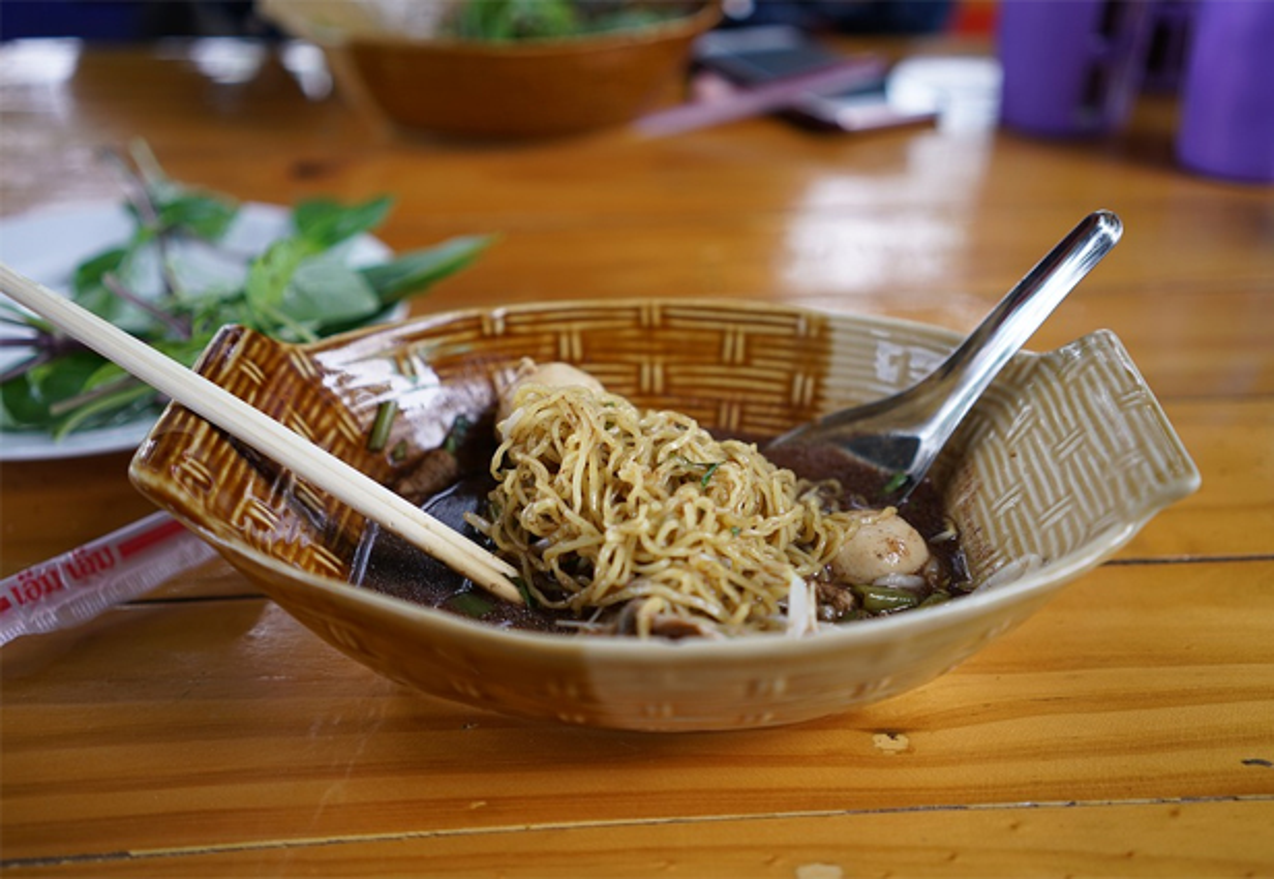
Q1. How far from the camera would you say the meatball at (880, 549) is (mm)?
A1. 374 millimeters

